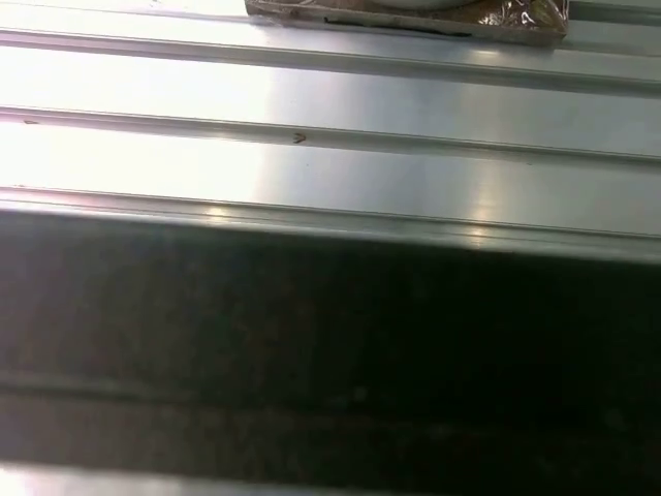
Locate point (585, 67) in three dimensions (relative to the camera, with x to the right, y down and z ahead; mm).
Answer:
(132, -95, 208)

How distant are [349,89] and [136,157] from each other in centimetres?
11.0

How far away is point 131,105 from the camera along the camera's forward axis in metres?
0.201

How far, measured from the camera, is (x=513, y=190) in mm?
200

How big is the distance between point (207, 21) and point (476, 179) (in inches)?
6.18

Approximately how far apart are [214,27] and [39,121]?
0.322 ft

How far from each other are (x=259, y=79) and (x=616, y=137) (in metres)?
0.182

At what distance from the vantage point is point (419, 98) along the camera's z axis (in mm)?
205

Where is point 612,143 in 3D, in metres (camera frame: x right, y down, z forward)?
(0.143, -0.055, 0.204)

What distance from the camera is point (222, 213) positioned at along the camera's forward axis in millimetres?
194

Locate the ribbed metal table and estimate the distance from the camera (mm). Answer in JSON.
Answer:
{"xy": [331, 104], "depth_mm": 204}

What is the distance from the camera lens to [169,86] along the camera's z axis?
202 mm

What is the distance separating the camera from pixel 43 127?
0.200 m

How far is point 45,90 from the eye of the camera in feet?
0.655

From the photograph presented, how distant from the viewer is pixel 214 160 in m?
0.199
